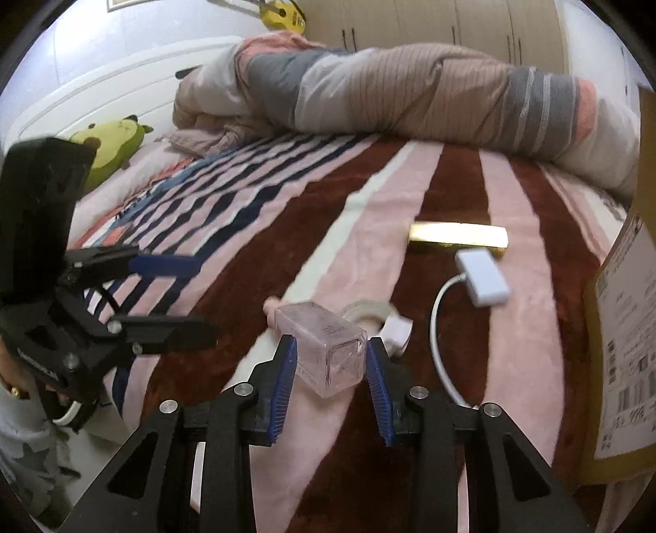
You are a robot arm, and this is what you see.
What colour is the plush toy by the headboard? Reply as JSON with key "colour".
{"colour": "green"}
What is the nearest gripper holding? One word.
Nothing
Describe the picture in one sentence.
A black gripper with blue-tipped jaws is open in front of a clear bottle on a striped bed, with a gold bar-shaped item, a white adapter with a cable and a cardboard box nearby.
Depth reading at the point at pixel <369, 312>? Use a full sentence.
From the lens, the point at pixel <369, 312> is about 162 mm away.
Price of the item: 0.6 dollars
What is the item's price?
0.6 dollars
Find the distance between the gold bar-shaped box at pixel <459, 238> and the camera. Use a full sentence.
The camera is separated from the gold bar-shaped box at pixel <459, 238> by 183 mm.
